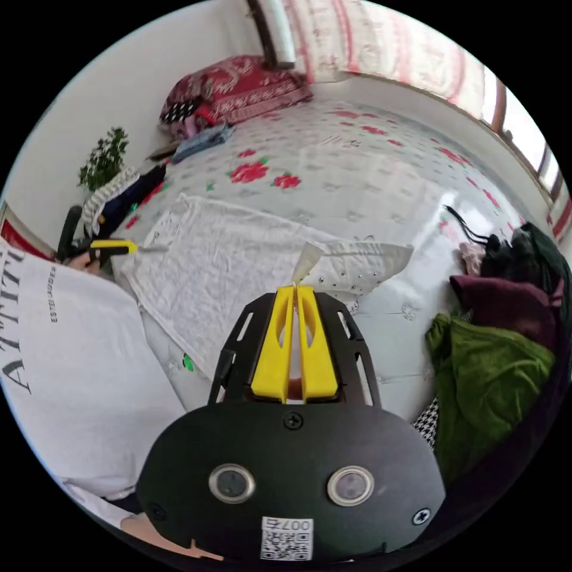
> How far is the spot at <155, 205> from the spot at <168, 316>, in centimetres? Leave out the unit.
63.4
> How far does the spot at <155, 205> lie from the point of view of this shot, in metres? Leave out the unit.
0.601
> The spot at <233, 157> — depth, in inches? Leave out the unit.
25.9
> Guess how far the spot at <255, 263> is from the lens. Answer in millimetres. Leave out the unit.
383
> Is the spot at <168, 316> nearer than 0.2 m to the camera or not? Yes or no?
No.
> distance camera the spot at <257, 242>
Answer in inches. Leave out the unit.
15.9
